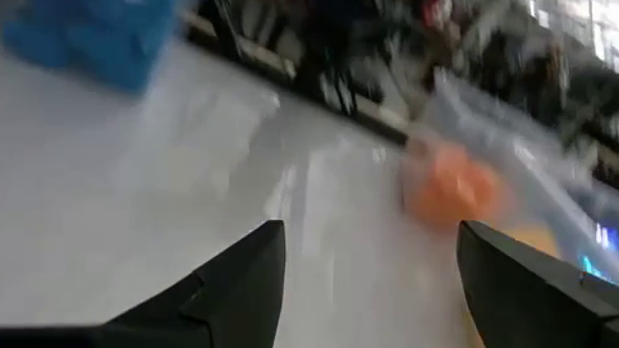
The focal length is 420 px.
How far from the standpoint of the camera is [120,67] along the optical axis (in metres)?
0.427

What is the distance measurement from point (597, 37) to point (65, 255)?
14.917 feet

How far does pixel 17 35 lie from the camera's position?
1.304ft

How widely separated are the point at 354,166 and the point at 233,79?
0.713 ft

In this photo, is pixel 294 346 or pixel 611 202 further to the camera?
pixel 611 202

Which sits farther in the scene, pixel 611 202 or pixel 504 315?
pixel 611 202

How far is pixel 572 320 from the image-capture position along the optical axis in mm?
61

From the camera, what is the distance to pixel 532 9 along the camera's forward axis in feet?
11.797

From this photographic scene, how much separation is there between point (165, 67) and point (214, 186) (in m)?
0.237

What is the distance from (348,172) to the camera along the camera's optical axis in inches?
20.74

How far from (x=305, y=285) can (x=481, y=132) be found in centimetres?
28.2

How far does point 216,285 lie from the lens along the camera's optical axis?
0.070 m

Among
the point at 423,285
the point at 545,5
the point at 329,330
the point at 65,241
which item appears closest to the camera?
the point at 65,241

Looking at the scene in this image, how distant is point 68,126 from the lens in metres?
0.346

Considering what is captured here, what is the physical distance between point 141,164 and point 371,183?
28.4 centimetres

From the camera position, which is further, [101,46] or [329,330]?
[101,46]

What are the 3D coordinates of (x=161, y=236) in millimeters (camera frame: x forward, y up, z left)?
(294, -43, 103)

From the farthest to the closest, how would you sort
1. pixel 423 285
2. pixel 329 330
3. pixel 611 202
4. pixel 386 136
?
pixel 386 136, pixel 611 202, pixel 423 285, pixel 329 330

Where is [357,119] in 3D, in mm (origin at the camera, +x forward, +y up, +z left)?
(727, 96, -85)

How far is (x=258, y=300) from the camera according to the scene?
81 millimetres

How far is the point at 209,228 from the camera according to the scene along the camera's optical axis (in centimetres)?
32.3

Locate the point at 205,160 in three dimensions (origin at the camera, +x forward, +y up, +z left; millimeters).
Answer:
(397, 13, 98)

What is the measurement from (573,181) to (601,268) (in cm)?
24.7
